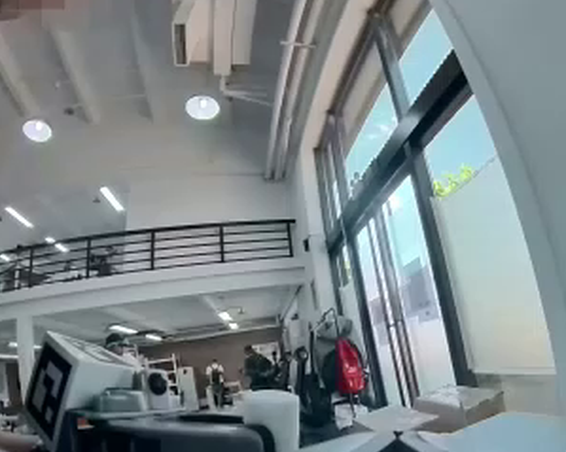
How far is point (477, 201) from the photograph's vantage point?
1.457 metres

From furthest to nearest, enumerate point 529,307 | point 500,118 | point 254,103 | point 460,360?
point 254,103 → point 460,360 → point 529,307 → point 500,118

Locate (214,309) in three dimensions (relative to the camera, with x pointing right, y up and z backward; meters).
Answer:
(-1.423, -1.602, -5.905)

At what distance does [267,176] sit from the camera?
577.7 centimetres

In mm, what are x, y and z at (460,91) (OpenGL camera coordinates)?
(1033, 929, -1575)

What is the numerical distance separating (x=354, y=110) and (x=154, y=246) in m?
3.942

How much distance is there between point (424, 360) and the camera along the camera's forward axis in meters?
1.916

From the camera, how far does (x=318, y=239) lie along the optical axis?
4.493 meters

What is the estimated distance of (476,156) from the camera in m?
1.501

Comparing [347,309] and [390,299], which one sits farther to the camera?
[347,309]

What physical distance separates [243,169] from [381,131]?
3318 millimetres

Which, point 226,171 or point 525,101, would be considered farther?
point 226,171

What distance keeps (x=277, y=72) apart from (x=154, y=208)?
3.070m

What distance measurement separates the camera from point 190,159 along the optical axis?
19.057 ft

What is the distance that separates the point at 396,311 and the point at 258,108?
4.394 meters

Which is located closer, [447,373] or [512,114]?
[512,114]

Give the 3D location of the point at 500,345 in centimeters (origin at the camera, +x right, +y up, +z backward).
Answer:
(119.4, -64.8, -118.7)

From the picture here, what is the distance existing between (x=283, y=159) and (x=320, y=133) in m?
1.002

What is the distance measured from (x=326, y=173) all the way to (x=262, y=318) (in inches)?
142.89

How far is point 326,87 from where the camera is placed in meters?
4.033

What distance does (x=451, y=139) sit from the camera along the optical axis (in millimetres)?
1754

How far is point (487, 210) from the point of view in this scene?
1368 millimetres

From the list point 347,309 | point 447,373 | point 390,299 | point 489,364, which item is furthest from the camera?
point 347,309
